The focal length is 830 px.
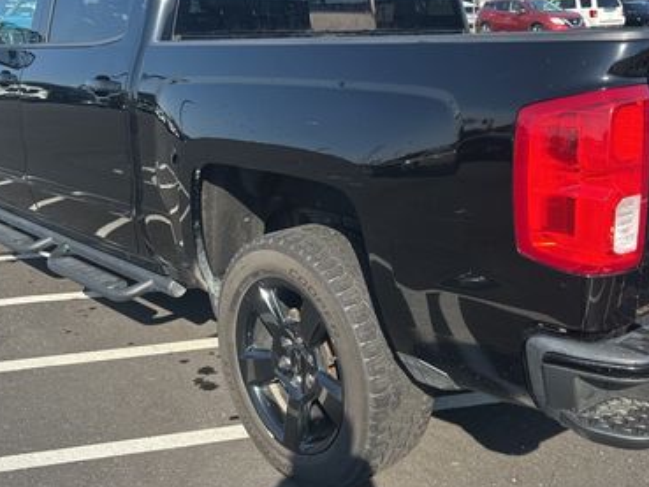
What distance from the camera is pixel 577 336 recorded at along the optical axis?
2095 mm

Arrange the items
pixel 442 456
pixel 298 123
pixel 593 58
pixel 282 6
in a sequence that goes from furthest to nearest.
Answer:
pixel 282 6
pixel 442 456
pixel 298 123
pixel 593 58

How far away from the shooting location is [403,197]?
2.35 m

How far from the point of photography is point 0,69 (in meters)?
4.55

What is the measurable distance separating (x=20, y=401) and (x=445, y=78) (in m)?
2.56

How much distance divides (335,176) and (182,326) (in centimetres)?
230

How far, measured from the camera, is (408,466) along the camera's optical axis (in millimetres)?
3112

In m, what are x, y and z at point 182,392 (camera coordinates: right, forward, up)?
(-0.63, 3.83, -0.66)

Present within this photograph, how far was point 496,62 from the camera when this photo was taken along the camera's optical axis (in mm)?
2080

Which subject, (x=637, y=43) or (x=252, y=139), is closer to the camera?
(x=637, y=43)

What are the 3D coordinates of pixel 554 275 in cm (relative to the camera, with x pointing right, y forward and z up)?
(58, 206, -8)

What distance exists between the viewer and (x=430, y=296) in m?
2.37

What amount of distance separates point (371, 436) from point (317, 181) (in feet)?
2.71

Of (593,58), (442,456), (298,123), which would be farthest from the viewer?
(442,456)

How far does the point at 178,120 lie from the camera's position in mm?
3172

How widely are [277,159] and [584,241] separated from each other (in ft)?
3.74

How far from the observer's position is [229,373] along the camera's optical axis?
10.6ft

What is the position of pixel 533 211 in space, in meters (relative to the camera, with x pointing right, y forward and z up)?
(0.52, 2.04, 0.08)

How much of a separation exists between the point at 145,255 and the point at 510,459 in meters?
1.76

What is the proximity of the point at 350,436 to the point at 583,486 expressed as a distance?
2.88 feet

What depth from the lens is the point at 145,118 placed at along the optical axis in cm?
335

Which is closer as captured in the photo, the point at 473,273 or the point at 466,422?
the point at 473,273
